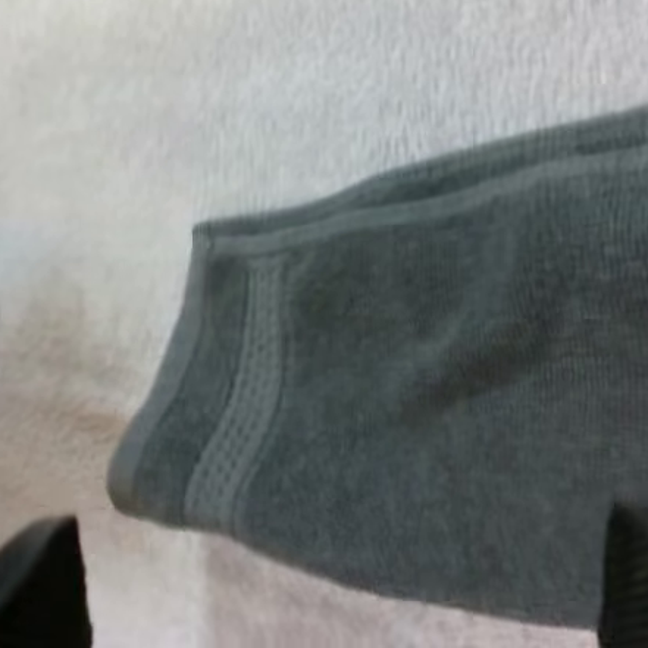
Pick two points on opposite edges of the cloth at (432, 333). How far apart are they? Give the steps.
Actual span ≈ 15.2 cm
Edges: (432, 163), (432, 601)
Span in the image = 601 − 163 = 438 px
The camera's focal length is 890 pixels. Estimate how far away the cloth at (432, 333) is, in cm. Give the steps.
Distance = focal length × actual span / span in the image = 890 × 15.2 / 438 = 30.9 cm
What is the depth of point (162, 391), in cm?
42.9
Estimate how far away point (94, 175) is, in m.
0.49
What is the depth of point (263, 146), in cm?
38.9
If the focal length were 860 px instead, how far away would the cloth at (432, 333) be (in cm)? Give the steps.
Distance = focal length × actual span / span in the image = 860 × 15.2 / 438 = 29.8 cm
